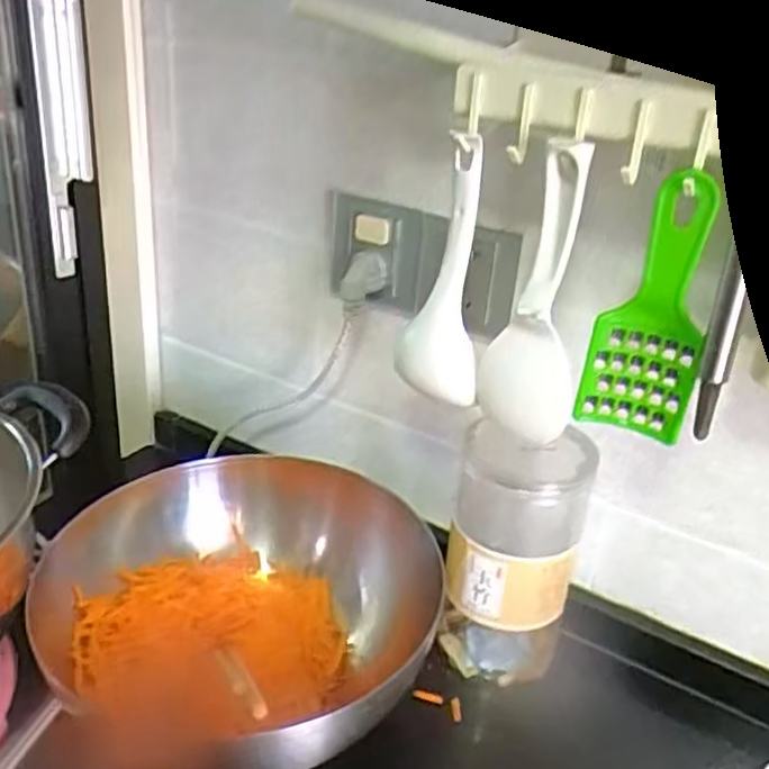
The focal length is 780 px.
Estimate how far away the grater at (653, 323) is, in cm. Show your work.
Endpoints: (691, 168), (628, 430)
Physical size: about 16.1 cm
Apparent size = sqrt((691 - 628)^2 + (430 - 168)^2) = 269 px
Distance from the camera = focal length * physical size / apparent size = 780 * 16.1 / 269 = 46.7 cm
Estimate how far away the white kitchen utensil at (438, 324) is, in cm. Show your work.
Endpoints: (453, 130), (446, 403)
Physical size: about 18.4 cm
Apparent size = sqrt((453 - 446)^2 + (403 - 130)^2) = 273 px
Distance from the camera = focal length * physical size / apparent size = 780 * 18.4 / 273 = 52.6 cm
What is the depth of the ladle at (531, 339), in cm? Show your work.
Endpoints: (552, 137), (527, 442)
Physical size: about 19.3 cm
Apparent size = sqrt((552 - 527)^2 + (442 - 137)^2) = 306 px
Distance from the camera = focal length * physical size / apparent size = 780 * 19.3 / 306 = 49.2 cm
